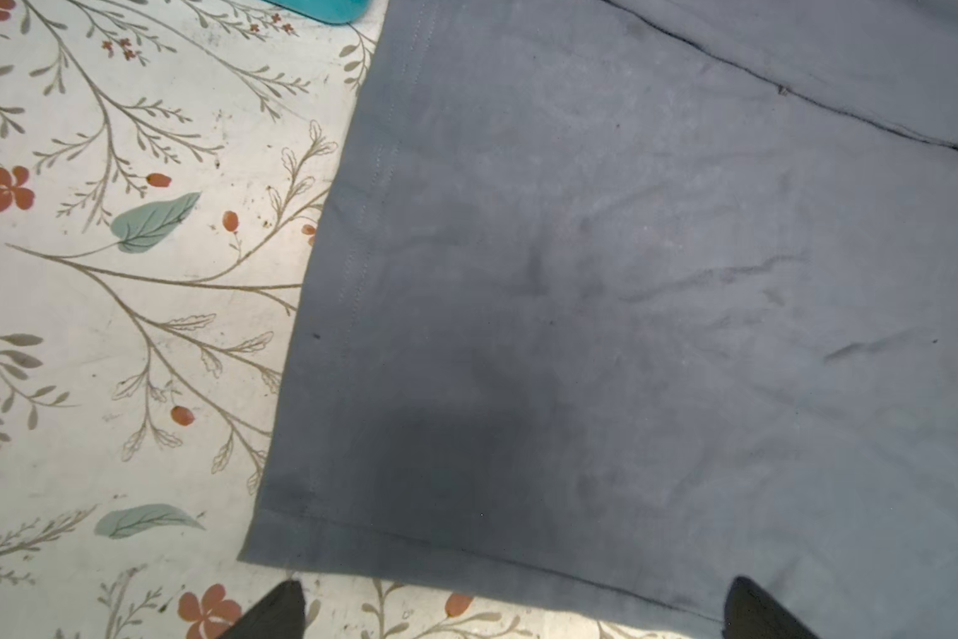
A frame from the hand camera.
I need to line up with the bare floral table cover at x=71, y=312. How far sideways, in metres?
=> Close to 0.155 metres to the left.
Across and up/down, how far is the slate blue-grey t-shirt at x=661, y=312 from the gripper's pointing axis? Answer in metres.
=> The gripper should go 0.068 metres to the right and 0.022 metres up.
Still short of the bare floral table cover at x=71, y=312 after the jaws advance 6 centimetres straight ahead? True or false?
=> true
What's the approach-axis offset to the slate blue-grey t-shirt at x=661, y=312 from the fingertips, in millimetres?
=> 115 millimetres from the fingertips.
